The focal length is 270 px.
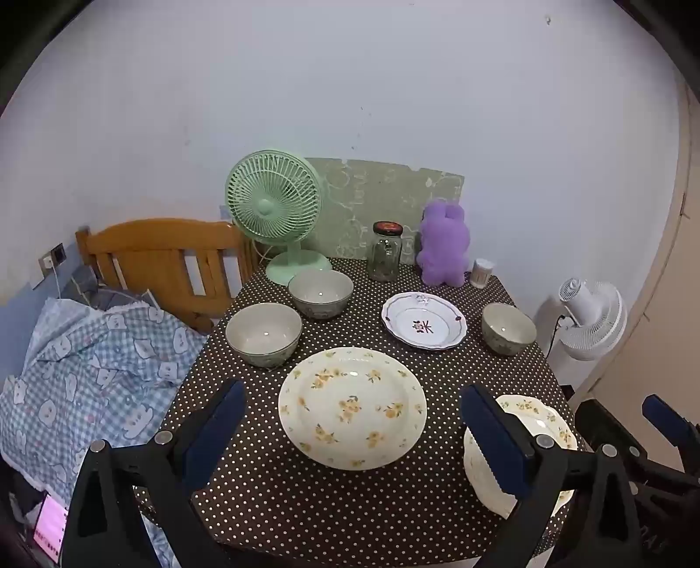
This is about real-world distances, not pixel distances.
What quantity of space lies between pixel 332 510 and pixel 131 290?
3.652ft

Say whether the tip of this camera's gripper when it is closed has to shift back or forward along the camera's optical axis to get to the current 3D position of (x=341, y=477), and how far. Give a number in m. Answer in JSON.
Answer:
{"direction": "forward", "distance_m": 0.155}

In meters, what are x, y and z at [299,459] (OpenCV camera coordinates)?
(-0.068, 0.200, 0.301)

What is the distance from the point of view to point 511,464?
63 mm

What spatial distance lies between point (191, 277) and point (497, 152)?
40.32 inches

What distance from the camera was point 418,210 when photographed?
672 mm

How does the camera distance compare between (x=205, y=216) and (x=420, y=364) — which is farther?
(x=205, y=216)

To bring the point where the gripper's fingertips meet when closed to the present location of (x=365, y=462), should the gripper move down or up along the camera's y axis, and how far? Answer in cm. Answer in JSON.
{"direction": "down", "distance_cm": 15.1}

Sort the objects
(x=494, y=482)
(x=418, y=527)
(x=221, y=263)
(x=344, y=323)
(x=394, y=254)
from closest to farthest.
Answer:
1. (x=418, y=527)
2. (x=494, y=482)
3. (x=344, y=323)
4. (x=394, y=254)
5. (x=221, y=263)

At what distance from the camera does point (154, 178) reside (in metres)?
0.60

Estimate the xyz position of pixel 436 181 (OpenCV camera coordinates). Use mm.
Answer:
(217, -319, 619)

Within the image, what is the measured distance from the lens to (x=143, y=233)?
690 millimetres

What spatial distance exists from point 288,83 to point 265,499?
0.81 meters

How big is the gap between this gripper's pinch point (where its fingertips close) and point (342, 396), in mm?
271

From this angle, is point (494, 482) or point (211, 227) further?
point (211, 227)

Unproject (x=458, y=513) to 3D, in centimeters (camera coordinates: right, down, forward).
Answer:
(13.2, 26.0, 24.0)

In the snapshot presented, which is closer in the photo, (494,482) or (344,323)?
(494,482)

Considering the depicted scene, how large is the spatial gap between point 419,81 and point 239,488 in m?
0.84

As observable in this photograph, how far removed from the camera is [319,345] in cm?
47.5

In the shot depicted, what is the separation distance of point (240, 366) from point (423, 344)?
31.6 centimetres

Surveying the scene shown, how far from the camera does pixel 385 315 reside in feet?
1.67

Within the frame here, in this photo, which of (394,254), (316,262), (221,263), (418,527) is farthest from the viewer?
(221,263)

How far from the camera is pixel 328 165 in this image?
61.4 cm

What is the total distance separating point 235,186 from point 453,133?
527mm

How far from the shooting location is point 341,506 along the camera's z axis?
253mm

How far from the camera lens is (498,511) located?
0.696 ft

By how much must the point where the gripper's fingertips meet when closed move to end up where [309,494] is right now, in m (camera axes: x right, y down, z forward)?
(-0.052, 0.195, 0.133)
